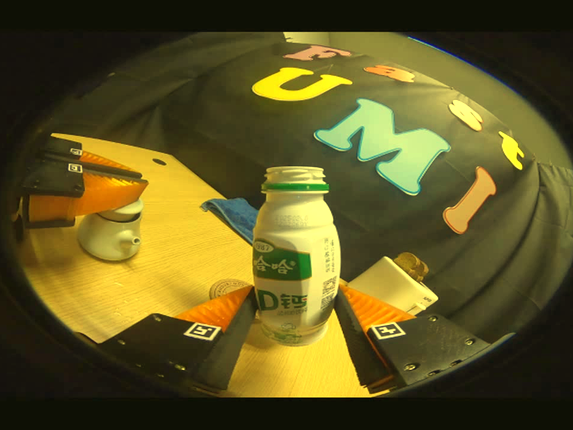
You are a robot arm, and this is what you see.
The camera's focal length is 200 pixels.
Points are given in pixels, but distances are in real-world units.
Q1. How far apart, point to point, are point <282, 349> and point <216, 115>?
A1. 86.5 cm

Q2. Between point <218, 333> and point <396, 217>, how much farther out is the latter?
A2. 41.6 cm

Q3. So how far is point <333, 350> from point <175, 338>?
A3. 22.6 cm

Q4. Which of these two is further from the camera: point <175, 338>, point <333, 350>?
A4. Point <333, 350>

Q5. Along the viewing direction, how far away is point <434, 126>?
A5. 44.2 cm

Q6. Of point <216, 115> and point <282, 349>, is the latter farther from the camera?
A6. No

